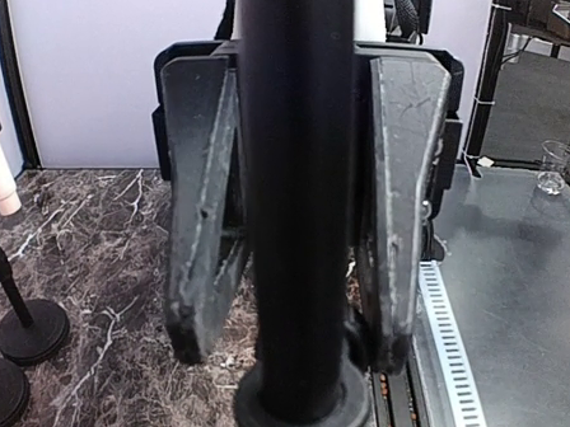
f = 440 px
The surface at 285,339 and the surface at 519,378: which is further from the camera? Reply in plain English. That's the surface at 519,378.
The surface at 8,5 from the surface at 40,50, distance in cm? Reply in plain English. Just about 13.1 cm.
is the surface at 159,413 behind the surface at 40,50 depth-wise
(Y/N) N.
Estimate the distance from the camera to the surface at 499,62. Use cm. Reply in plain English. Close to 75.7 cm.
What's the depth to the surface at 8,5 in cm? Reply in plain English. I'd estimate 73.7 cm.
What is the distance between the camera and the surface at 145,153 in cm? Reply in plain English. Depth: 93.9 cm.
